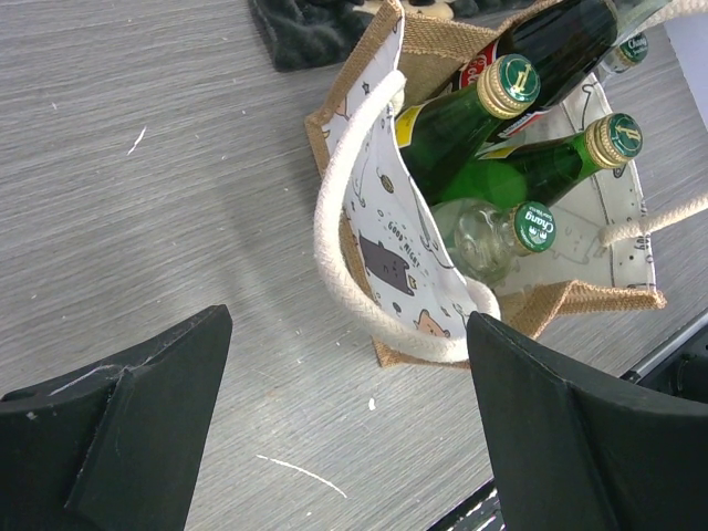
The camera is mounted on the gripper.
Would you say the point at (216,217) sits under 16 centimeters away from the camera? No
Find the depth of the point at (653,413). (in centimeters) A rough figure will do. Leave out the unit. 6
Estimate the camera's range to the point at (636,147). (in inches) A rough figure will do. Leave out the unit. 9
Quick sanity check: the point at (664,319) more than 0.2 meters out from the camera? Yes
